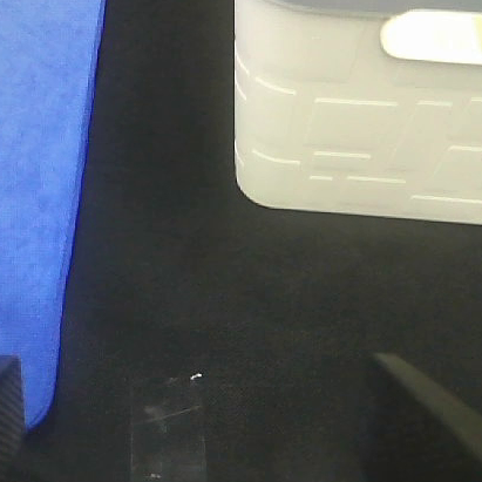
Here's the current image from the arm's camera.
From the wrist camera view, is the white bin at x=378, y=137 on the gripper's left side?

nope

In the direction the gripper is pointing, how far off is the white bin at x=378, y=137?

0.268m

